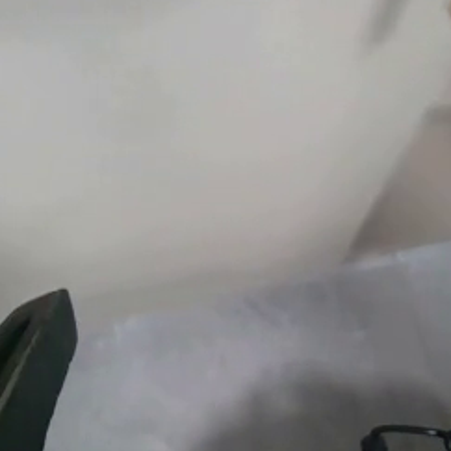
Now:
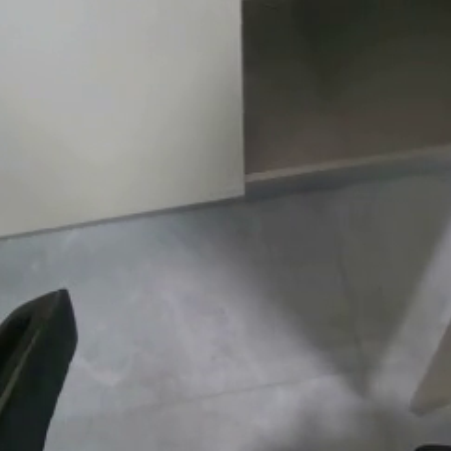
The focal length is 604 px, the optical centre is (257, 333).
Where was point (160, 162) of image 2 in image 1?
[268, 261]
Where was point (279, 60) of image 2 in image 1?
hidden
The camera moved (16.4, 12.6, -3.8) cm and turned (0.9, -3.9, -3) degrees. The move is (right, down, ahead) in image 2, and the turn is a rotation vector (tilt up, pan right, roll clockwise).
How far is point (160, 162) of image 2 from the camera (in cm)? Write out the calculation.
Match in image 1: (268, 261)
Lens distortion: small
Without the rotation = (268, 261) rotated by (-0.9, 3.9, 3) degrees = (313, 272)
Disparity in x = 313 - 160 = 153 px
Pixels from centre = 313 - 257 = 56 px
Depth = (focal length * move right - pixels from centre * move ahead) / disparity = (604 * 16.4 - 56 * (-3.8)) / 153 = (9905.6 - (-212.8)) / 153 = 10118.4 / 153 = 66.1 cm
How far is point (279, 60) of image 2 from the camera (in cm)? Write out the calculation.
Match in image 1: hidden, so can't triangulate
Depth ≈ 81.8 cm
